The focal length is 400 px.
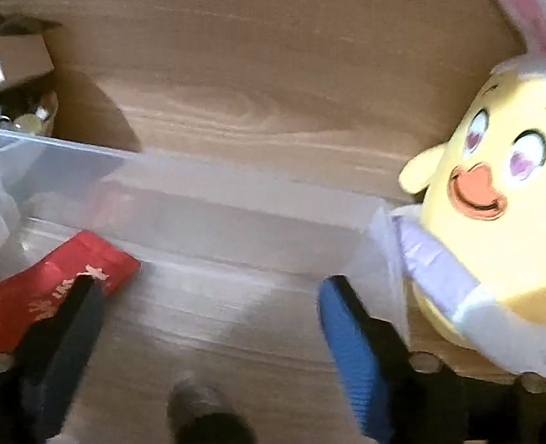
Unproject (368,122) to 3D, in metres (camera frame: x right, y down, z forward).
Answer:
(0.074, -0.074, 0.294)

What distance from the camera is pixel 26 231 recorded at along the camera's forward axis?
246 mm

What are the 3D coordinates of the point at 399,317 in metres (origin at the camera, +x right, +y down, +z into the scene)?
(0.056, 0.042, 0.167)

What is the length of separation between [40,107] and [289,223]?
0.20 m

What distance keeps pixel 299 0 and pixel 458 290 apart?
0.20 m

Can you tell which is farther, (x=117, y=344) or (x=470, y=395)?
(x=117, y=344)

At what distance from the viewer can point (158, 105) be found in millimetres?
298

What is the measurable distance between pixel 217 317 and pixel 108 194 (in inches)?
3.94

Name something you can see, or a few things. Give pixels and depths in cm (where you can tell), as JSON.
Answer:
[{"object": "clear plastic bin", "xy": [216, 175]}, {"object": "red tea packet", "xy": [35, 305], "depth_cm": 19.4}, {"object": "small dark-capped bottle", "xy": [210, 435]}, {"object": "yellow bunny-eared plush", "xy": [534, 221], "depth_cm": 16.9}]

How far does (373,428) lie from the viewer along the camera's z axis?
0.08m

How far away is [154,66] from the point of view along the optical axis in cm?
27.7

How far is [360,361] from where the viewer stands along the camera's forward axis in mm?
92

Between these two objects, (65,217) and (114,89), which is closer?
(65,217)

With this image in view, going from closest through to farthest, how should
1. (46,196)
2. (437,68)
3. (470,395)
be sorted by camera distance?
(470,395) < (46,196) < (437,68)

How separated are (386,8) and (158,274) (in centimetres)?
23.1

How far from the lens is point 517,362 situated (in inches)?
6.43

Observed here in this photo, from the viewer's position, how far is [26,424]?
6.1 cm

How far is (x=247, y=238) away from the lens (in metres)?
0.24
